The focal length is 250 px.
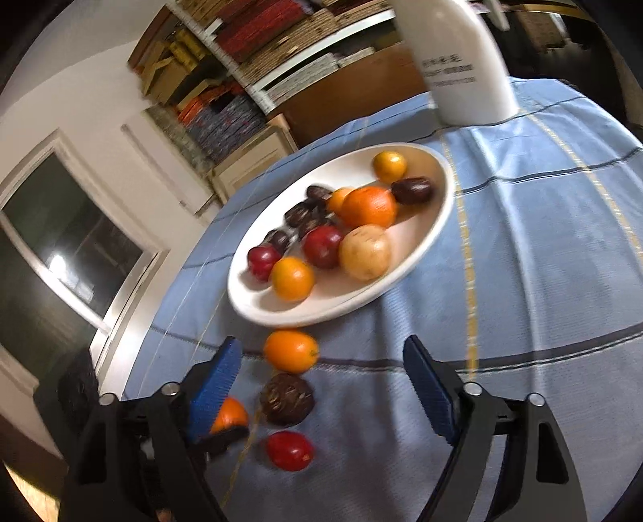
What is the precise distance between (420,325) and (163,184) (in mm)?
1592

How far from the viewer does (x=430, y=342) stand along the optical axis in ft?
0.465

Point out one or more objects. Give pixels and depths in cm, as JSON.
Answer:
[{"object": "brown fruit", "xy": [286, 398], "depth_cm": 15.0}, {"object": "red fruit", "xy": [289, 451], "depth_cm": 11.9}, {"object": "plate", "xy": [426, 241], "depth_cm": 14.6}, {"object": "held orange", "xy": [230, 415], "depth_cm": 15.1}]

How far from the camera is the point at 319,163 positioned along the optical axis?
0.474 m

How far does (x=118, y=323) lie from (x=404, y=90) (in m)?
1.769

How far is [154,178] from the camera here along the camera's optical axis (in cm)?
116.2

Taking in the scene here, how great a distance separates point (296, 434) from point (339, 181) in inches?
11.91

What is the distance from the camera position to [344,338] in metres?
0.182

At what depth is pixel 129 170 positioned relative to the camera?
40.02 inches

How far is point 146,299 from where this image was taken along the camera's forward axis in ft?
3.507

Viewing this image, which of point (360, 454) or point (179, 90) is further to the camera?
point (179, 90)

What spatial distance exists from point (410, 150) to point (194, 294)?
417 mm

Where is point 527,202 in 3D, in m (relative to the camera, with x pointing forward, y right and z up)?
(0.151, 0.173, 0.060)

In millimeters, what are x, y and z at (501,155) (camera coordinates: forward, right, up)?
(198, 197, 131)

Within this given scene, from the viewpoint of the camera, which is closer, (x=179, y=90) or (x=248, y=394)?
(x=248, y=394)

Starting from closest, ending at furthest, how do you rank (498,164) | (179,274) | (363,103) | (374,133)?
1. (498,164)
2. (374,133)
3. (179,274)
4. (363,103)

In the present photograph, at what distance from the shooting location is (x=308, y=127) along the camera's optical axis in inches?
42.88

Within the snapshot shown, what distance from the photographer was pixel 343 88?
0.906 meters
